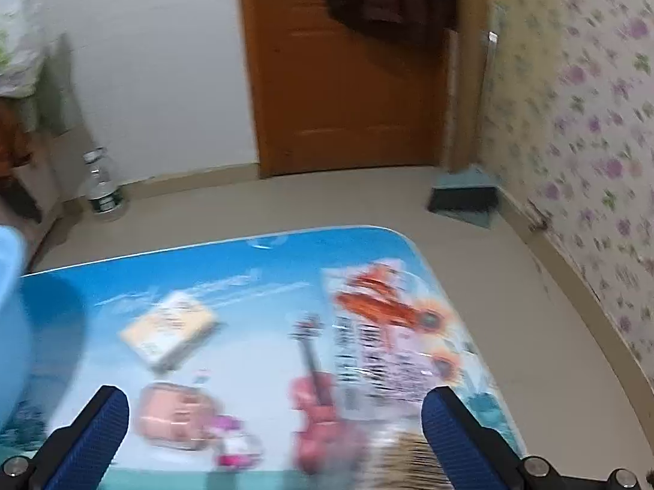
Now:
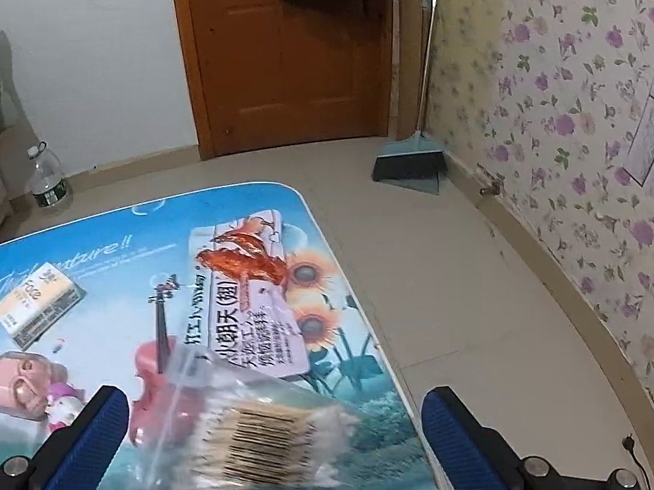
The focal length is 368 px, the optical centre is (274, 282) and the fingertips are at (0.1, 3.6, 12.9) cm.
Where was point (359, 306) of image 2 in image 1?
[477, 352]
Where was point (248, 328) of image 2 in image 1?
[396, 369]
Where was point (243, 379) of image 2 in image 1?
[403, 414]
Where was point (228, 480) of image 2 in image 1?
out of view
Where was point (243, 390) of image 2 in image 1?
[405, 423]
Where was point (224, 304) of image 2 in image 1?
[370, 346]
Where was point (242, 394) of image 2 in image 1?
[405, 426]
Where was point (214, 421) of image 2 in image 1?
[386, 449]
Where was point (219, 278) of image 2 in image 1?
[360, 321]
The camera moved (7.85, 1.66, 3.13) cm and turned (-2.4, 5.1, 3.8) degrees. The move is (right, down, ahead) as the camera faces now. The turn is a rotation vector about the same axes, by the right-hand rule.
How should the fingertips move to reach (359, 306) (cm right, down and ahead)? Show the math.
Match in image 1: (477, 352)
Lens distortion: too large to triangulate
Estimated depth ~ 22.6 cm
Right of the camera = (x - centre x) * depth / focal length = (359 - 274) * 22.6 / 368 = 5.2 cm
Down from the camera = (y - centre y) * depth / focal length = (306 - 282) * 22.6 / 368 = 1.5 cm
From the fingertips = (right, down, depth) - fingertips = (5.2, 1.5, 22.6) - (0.1, 3.6, 12.9) = (5.1, -2.1, 9.7) cm
Between the fingers? no
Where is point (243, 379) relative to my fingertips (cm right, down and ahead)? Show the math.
Match in image 1: (403, 414)
Lens distortion: too large to triangulate
Estimated depth ~ 17.8 cm
Right of the camera = (x - centre x) * depth / focal length = (243 - 274) * 17.8 / 368 = -1.5 cm
Down from the camera = (y - centre y) * depth / focal length = (379 - 282) * 17.8 / 368 = 4.7 cm
From the fingertips = (right, down, depth) - fingertips = (-1.5, 4.7, 17.8) - (0.1, 3.6, 12.9) = (-1.6, 1.1, 4.9) cm
Between the fingers? no
